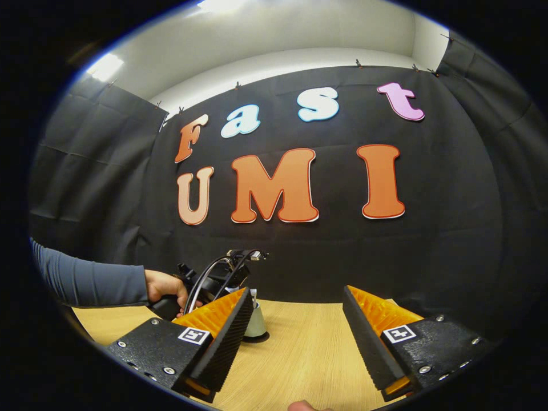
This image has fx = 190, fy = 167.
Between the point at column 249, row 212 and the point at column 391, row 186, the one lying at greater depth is the point at column 249, row 212.
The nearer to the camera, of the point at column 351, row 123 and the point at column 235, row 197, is the point at column 351, row 123.
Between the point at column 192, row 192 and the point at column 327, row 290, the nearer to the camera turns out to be the point at column 327, row 290.
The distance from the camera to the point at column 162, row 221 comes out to 89.8 centimeters.
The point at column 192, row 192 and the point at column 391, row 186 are 84.8 centimeters apart.
